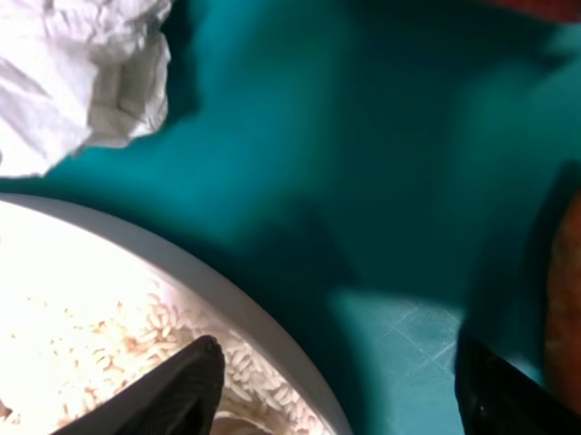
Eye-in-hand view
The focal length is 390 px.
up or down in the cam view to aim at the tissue Up.
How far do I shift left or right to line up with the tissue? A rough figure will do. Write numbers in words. Left: four centimetres.
